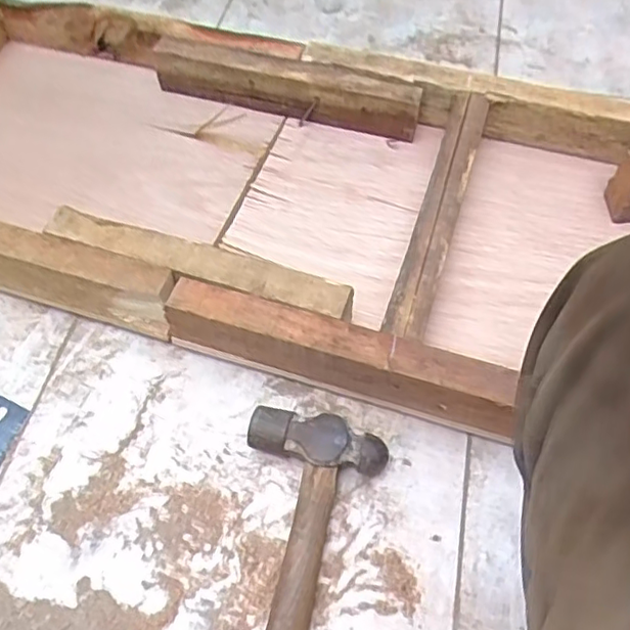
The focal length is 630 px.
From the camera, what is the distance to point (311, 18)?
80.0 centimetres

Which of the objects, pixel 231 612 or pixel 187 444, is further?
pixel 187 444

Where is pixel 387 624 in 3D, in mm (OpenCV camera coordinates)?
(56, 238, 482)

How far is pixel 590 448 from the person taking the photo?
15.0cm

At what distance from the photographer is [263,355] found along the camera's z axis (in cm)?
55.4

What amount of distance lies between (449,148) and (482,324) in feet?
0.602

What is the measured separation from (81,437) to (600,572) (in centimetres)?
50.2

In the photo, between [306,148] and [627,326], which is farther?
[306,148]

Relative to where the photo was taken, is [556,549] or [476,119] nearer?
[556,549]

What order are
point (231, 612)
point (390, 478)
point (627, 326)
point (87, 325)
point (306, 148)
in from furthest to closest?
point (306, 148) → point (87, 325) → point (390, 478) → point (231, 612) → point (627, 326)

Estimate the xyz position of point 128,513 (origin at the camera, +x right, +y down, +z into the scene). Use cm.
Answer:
(-15.7, 16.7, 52.6)

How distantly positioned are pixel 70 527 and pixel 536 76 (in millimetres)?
756

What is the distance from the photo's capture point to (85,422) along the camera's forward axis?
0.566 metres

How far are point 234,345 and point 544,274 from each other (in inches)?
12.46

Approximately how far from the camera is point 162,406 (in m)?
0.575

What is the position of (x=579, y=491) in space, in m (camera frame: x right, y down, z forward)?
(0.064, 0.043, 0.151)

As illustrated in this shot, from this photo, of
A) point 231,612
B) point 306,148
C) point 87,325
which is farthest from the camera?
point 306,148

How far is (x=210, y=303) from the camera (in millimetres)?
538

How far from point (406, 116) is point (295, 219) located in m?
0.172

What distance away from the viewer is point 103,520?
20.61 inches

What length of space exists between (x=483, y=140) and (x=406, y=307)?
0.903 feet

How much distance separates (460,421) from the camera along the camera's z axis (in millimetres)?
541

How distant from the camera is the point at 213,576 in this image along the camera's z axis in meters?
0.502
